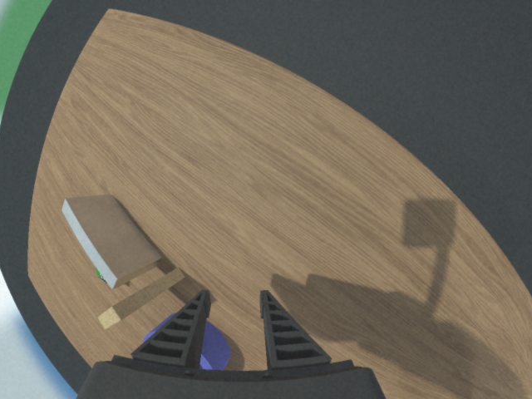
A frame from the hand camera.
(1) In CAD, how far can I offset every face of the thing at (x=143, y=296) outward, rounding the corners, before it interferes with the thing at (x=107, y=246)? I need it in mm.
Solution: 16
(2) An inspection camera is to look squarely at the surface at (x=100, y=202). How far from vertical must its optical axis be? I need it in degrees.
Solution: 90
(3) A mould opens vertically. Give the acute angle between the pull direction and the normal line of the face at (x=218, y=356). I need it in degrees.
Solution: 90
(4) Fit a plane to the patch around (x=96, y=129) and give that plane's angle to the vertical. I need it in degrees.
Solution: 90
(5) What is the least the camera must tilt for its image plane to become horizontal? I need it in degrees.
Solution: 14
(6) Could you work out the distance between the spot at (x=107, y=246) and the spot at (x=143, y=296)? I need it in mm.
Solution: 69
